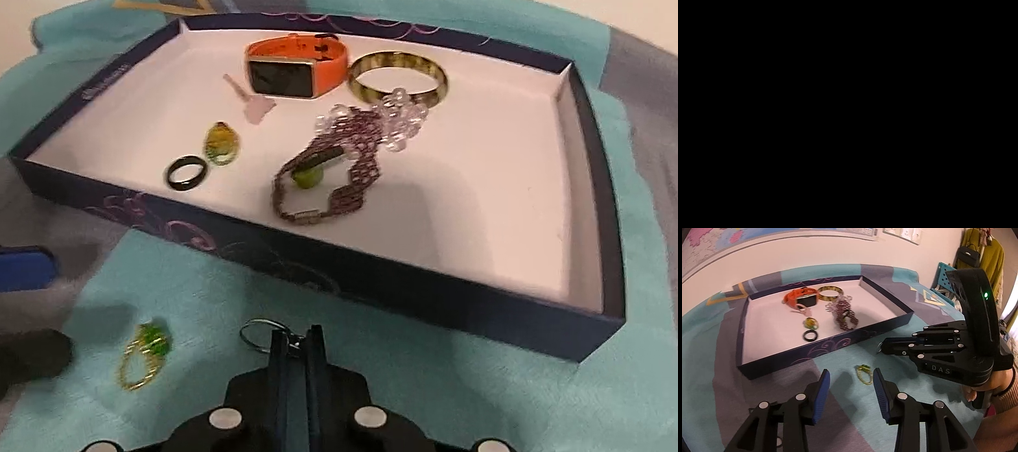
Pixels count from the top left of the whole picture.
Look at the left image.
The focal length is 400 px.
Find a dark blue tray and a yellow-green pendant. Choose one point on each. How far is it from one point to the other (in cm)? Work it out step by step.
Dark blue tray: at (290, 248), depth ≈ 12.9 cm
Yellow-green pendant: at (221, 141), depth ≈ 19.4 cm
Gap in the image plane ≈ 6.3 cm
Depth gap = 19.4 - 12.9 = 6.5 cm
Distance = sqrt(gap in the image plane^2 + depth gap^2) = sqrt(6.3^2 + 6.5^2) = 9.1 cm
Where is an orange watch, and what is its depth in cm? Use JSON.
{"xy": [290, 71], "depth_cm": 21.2}
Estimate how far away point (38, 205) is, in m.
0.20
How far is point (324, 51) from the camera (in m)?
0.25
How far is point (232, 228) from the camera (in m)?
0.14
